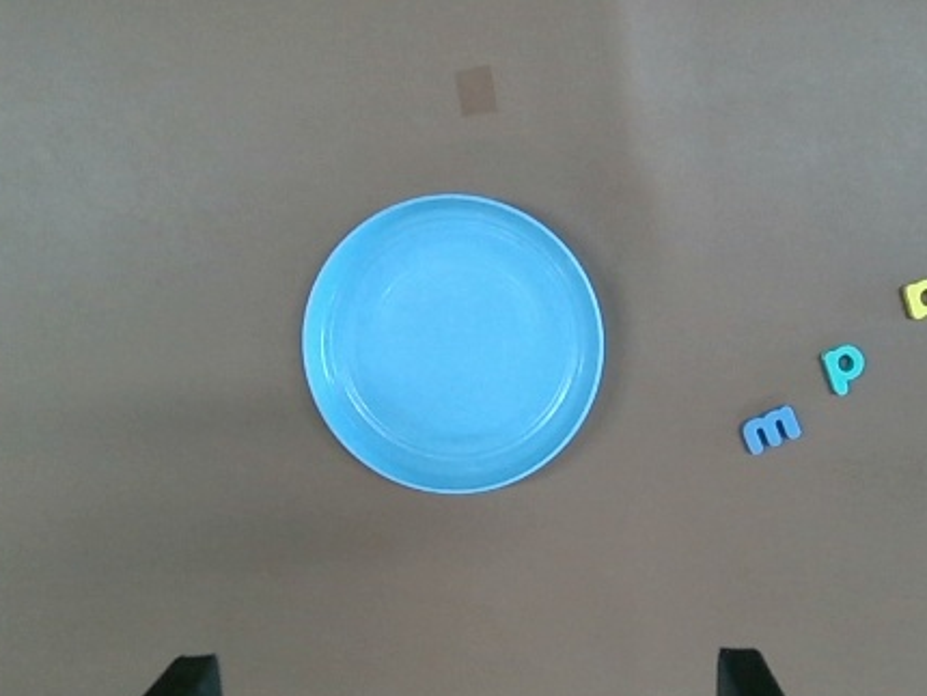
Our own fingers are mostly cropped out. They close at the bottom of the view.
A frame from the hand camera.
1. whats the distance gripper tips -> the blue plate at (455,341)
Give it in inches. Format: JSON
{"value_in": 16.0}
